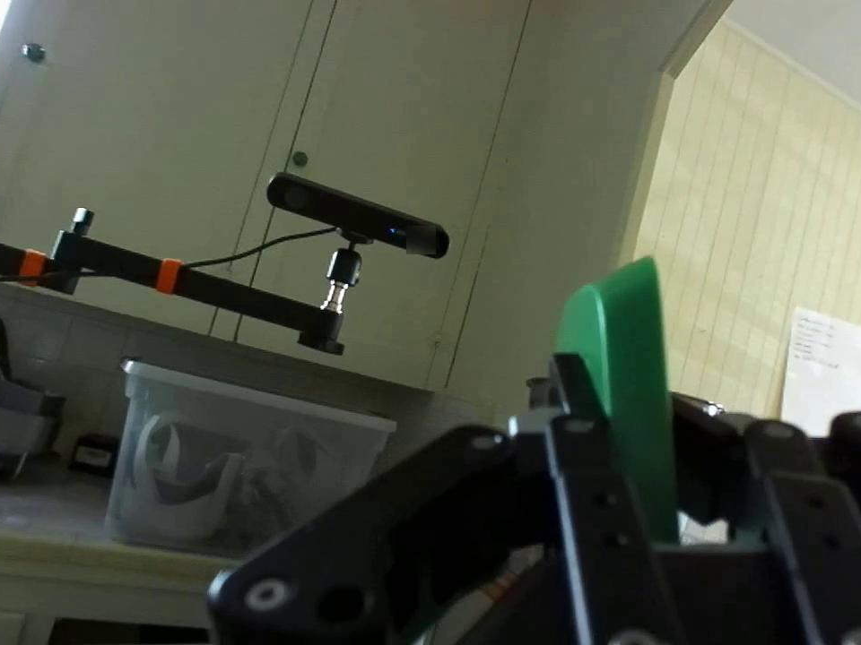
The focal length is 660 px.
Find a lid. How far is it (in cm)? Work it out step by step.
Position in the image: (143, 370)
Opposite edges: (122, 365), (393, 428)
Size in pixels = √((393 − 122)² + (428 − 365)²) = 278 px
True size ≈ 43.3 cm
Distance from the camera = focal length × true size / size in pixels = 660 × 43.3 / 278 = 102.8 cm
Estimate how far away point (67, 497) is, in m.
1.154
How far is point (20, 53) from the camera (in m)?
1.197
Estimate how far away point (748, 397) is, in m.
2.375
